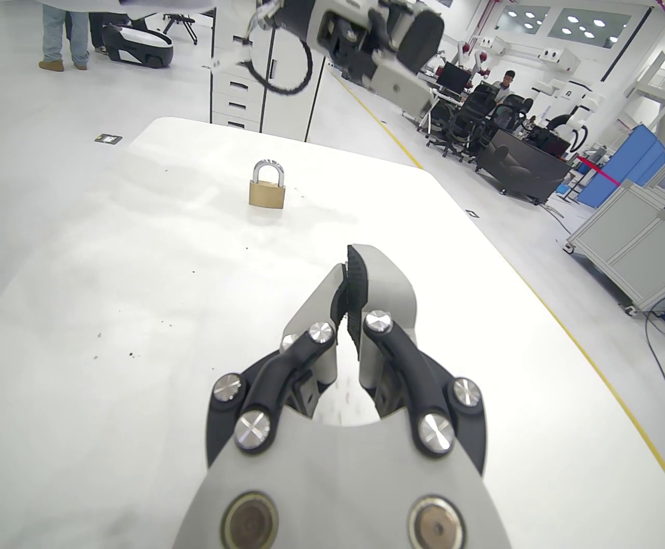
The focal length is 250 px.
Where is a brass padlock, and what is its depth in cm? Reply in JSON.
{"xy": [264, 195], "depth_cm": 32.2}
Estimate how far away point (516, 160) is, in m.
3.430
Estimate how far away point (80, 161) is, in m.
1.274
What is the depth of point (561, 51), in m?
4.531
